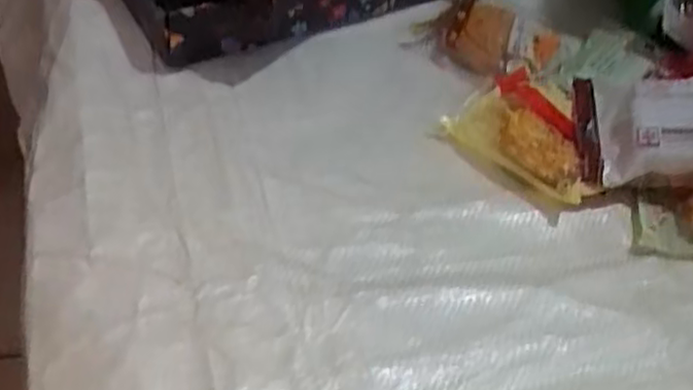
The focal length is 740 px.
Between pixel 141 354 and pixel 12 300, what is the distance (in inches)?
35.35

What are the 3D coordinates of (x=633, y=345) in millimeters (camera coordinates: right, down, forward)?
(182, 95, 478)

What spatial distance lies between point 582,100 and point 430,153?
0.121m

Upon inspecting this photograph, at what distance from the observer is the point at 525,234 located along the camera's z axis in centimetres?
53.0

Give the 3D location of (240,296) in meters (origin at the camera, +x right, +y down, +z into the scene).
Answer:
(-0.067, 0.064, 0.472)

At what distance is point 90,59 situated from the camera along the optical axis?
2.069 ft

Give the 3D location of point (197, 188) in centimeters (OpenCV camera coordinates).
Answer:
(-10.8, -0.5, 53.9)

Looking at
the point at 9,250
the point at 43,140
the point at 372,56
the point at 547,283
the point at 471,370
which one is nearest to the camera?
the point at 471,370

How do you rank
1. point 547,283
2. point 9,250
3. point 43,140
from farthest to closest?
point 9,250, point 43,140, point 547,283

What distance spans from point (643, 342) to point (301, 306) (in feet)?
0.717

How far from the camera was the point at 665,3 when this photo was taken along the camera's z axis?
597 mm

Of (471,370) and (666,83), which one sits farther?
(666,83)

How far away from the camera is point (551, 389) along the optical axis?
0.453 meters

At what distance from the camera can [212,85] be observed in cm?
61.4

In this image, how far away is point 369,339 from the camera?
0.465m

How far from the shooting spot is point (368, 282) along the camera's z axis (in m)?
0.495

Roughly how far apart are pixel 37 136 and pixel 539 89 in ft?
1.277

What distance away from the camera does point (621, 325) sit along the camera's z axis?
0.486m

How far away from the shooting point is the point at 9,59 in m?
0.745

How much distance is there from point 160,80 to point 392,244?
0.821 feet

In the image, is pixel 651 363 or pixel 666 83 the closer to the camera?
pixel 651 363

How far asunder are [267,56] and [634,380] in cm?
38.2

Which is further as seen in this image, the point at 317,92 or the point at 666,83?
the point at 317,92
